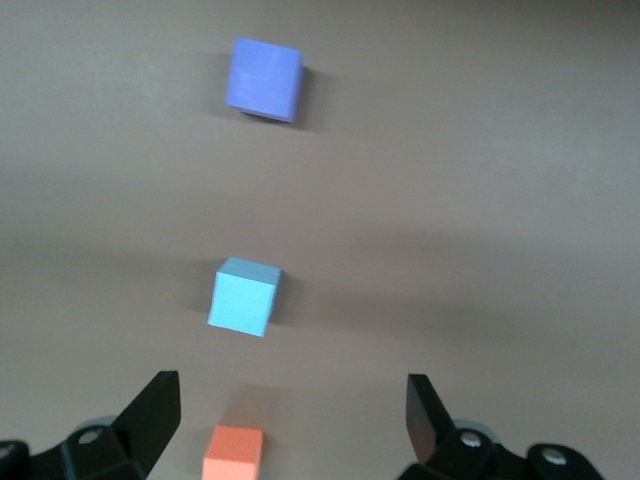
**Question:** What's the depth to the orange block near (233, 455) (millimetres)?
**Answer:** approximately 459 millimetres

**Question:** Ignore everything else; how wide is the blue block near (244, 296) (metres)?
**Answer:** approximately 0.064 metres

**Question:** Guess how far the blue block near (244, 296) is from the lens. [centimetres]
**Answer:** approximately 40.1 centimetres

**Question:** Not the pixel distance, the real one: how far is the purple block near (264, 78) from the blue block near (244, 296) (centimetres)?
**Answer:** approximately 21.6 centimetres

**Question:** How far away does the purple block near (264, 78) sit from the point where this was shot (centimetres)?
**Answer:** approximately 36.5 centimetres

